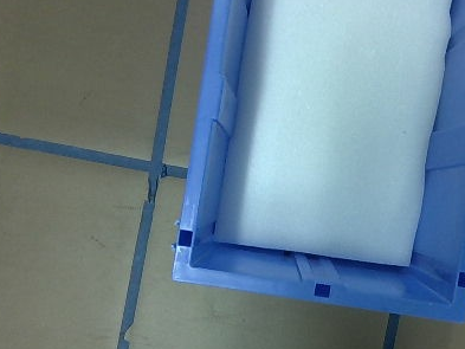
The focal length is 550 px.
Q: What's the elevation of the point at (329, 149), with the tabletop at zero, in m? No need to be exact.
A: Around 0.04 metres
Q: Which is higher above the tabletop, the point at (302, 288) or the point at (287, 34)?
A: The point at (302, 288)
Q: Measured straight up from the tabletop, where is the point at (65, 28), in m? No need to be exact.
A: Around 0.00 metres
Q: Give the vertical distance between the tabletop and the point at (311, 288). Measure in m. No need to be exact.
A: Around 0.14 metres
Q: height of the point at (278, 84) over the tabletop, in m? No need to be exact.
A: Around 0.04 metres
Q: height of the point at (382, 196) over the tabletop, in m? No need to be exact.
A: Around 0.04 metres
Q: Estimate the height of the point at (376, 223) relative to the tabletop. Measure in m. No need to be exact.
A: Around 0.04 metres
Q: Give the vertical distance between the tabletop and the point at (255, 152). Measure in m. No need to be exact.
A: Around 0.04 metres
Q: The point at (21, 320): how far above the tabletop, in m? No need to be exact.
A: Around 0.00 metres
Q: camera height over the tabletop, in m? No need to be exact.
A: Around 0.49 metres
